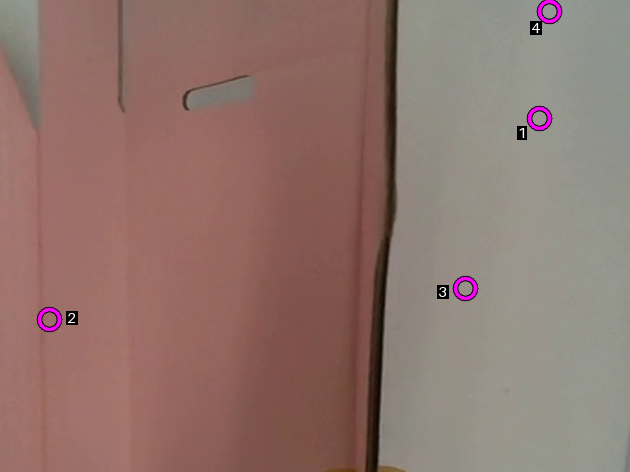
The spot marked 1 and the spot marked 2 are 12.1 inches apart.
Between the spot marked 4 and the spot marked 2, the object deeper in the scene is the spot marked 4.
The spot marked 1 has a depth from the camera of 14.5 inches.
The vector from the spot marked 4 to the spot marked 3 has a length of 7.5 inches.
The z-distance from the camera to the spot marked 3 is 13.2 inches.
